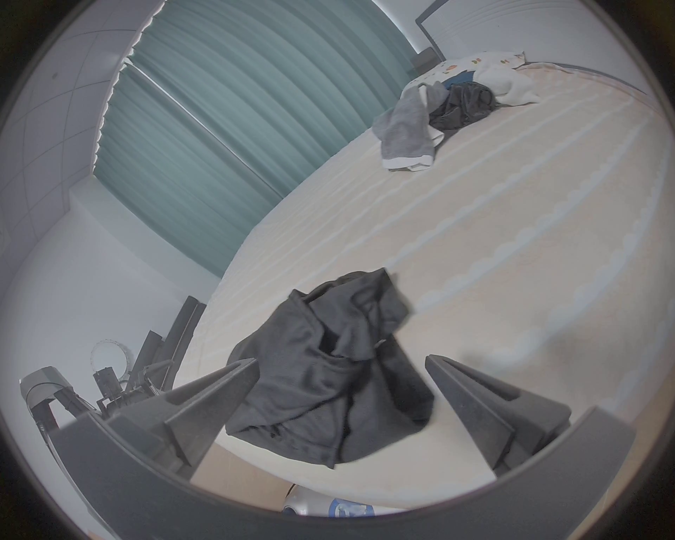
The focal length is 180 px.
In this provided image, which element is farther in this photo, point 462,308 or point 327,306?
point 327,306

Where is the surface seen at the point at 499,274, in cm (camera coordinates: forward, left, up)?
(12.5, -13.9, -0.3)

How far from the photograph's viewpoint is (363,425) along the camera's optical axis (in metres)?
0.115

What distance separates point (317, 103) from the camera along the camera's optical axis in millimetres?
1098

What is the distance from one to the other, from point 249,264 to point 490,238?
81.4 cm

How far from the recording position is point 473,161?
0.217 meters

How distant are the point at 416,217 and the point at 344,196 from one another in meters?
0.269

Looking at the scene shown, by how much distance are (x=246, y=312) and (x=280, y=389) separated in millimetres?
336

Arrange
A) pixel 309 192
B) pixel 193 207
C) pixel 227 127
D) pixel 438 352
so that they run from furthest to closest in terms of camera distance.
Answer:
pixel 193 207 > pixel 227 127 > pixel 309 192 > pixel 438 352

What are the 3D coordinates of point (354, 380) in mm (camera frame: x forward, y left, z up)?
(139, -15, -92)

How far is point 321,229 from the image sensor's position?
0.427 m

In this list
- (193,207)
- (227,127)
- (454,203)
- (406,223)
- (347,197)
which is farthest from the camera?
(193,207)

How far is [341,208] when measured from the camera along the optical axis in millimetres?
426

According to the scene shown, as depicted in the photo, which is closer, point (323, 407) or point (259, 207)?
point (323, 407)

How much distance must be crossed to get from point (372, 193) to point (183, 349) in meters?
2.453

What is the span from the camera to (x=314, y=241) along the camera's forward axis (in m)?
0.409

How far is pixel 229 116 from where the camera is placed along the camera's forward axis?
1.086m

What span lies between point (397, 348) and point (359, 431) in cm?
7.6

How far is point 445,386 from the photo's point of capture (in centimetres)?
7.0

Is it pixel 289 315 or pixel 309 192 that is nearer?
pixel 289 315

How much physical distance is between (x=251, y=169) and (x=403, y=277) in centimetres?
177.0

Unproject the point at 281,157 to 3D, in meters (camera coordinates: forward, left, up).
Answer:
(1.393, 0.483, 0.981)

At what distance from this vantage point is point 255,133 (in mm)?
1226
